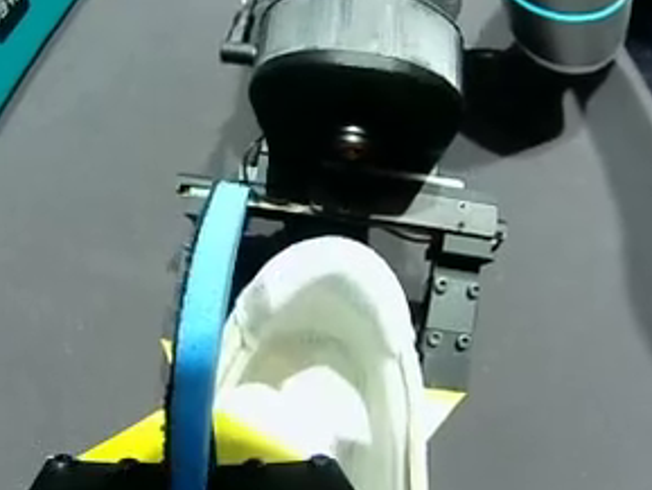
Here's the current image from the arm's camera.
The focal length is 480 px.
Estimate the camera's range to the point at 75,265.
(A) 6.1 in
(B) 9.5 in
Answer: B
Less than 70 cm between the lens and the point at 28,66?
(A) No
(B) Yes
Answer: B
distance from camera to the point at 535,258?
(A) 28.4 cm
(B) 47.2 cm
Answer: A
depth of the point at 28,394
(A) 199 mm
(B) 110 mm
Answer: A
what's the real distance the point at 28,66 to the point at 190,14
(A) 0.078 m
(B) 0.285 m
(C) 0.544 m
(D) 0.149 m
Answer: D
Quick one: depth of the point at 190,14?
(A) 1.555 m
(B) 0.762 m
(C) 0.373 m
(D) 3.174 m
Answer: C
